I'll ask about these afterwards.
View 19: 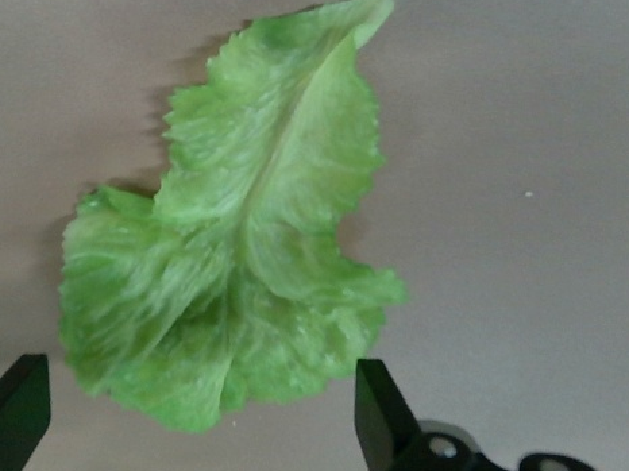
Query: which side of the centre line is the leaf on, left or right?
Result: Left.
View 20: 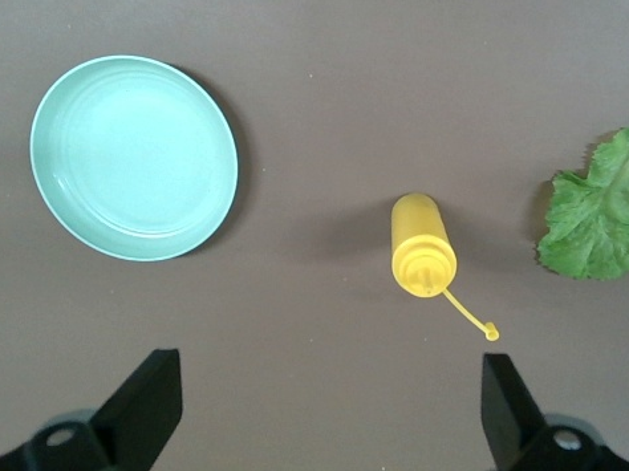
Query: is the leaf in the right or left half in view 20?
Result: Right.
